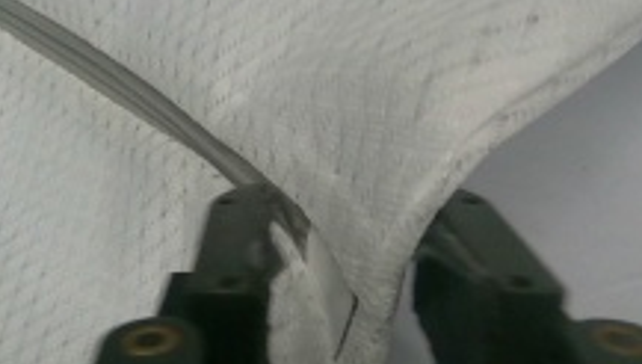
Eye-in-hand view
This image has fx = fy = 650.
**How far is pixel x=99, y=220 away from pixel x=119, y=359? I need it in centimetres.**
I'd say 11.6cm.

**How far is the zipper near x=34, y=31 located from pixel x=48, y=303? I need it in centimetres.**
I get 9.2cm.

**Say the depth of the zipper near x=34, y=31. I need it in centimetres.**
That's 20.5cm.

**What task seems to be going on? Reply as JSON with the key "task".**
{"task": "handling fabric"}

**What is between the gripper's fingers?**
A fold of pale fabric

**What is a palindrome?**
A palindrome is a word or phrase that reads the same forwards and backwards.

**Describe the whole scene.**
Two dark gripper fingers reach in from the bottom of a close-up view, with pale, textured fabric bunched between them. A grey strip runs across the fabric from the upper left towards the fingers. A smooth, plain grey area shows on the right.

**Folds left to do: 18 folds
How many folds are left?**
18 folds

